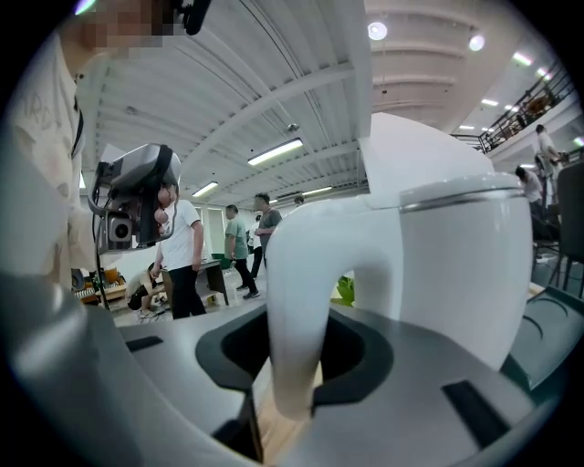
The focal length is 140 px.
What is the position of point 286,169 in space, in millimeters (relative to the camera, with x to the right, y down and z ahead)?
(-194, -1704, 3499)

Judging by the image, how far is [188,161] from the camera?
2.25 m

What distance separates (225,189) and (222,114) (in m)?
3.10

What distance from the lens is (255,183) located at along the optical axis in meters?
4.10

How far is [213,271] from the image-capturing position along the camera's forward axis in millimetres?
2070

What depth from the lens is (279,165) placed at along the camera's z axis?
3.51m

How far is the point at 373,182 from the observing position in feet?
8.04

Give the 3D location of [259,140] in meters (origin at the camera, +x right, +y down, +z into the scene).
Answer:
(-0.686, -1.818, 2.391)

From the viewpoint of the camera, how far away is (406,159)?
7.467 ft

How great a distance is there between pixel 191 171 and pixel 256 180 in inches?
71.84

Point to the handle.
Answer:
[297,301]

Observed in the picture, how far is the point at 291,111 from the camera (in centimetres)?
178.2

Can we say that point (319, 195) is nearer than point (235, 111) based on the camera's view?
No

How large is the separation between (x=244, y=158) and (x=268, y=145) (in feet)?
2.31

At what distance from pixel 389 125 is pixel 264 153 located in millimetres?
2921

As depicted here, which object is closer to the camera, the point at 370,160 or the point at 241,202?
the point at 370,160

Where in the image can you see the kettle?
[455, 237]

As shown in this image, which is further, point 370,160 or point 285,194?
point 285,194

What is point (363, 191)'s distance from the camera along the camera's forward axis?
4.77m
